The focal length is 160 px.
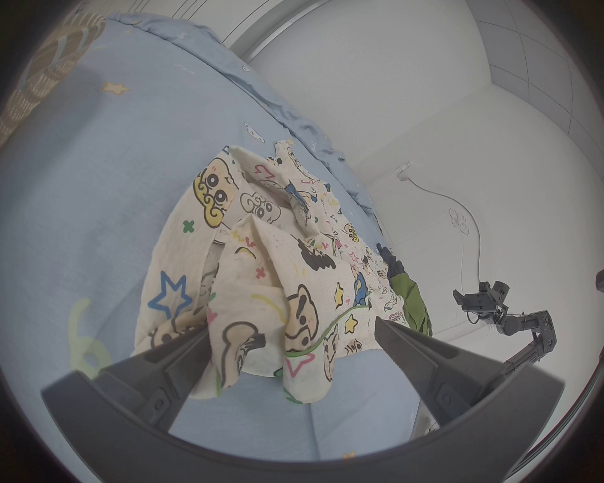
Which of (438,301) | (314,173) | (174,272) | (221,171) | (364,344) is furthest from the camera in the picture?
(438,301)

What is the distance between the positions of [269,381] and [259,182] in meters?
0.17

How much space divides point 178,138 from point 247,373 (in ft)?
0.66

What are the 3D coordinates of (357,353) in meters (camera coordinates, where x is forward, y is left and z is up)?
(0.179, -0.071, -0.144)

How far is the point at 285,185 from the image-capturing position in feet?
0.53

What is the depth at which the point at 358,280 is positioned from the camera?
0.19 metres

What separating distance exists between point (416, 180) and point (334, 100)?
3.391 feet

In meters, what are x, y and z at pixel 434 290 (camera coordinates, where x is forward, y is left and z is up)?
(0.844, -0.849, -0.309)

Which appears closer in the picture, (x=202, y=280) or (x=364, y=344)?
(x=202, y=280)

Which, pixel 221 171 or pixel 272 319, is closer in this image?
pixel 272 319

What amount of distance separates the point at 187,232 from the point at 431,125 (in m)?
2.21

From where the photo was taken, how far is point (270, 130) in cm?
34.6

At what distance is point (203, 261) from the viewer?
0.280 feet

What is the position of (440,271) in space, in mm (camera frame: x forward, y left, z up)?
(852, -899, -195)

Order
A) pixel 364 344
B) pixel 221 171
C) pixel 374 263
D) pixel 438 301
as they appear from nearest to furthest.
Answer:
1. pixel 221 171
2. pixel 364 344
3. pixel 374 263
4. pixel 438 301

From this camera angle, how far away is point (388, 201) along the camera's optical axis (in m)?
1.30

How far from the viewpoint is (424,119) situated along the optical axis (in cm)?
128.5

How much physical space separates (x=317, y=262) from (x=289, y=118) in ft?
1.92

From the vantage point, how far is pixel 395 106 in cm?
121.3

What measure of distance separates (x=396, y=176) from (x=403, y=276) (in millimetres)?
1175

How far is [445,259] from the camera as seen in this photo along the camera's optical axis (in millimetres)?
852

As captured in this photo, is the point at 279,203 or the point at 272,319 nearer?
the point at 272,319

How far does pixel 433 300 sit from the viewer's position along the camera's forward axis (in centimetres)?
83.1
